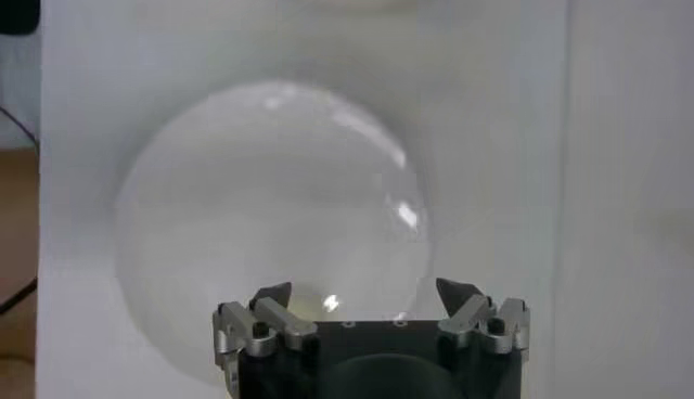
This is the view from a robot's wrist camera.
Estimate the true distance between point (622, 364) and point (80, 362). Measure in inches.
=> 26.8 inches
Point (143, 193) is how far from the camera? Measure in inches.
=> 13.2 inches
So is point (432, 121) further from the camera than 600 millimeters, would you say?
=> No
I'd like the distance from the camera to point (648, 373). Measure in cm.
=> 52.2 centimeters
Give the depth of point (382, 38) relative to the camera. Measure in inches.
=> 16.2 inches
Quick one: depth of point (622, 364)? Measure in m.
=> 0.512 meters
